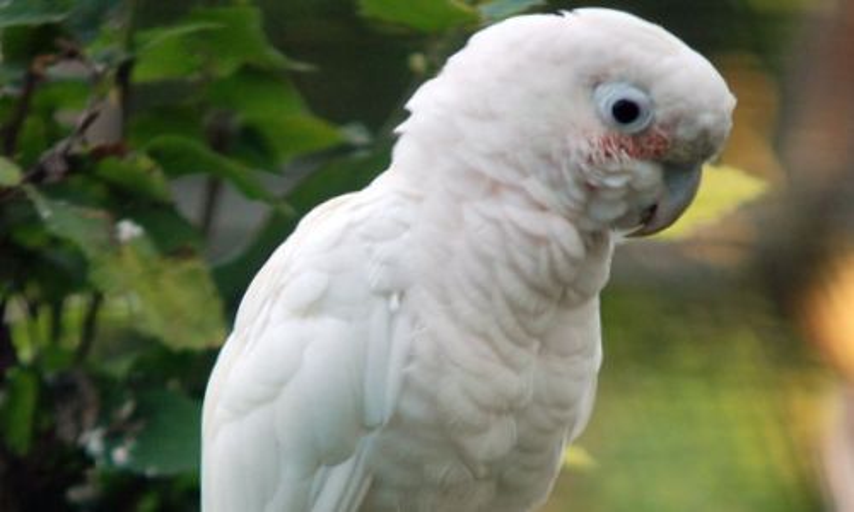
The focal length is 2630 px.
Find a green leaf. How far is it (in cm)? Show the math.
Location: (140, 275)
Edges: (28, 186), (222, 338)
Size in pixels = sqrt((222 - 28)^2 + (338 - 186)^2) = 246 px
Actual size ≈ 6.0 cm
Depth = focal length * actual size / size in pixels = 2630 * 6.0 / 246 = 64.1 cm
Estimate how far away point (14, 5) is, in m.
0.636
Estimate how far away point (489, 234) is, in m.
0.584
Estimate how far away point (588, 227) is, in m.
0.590
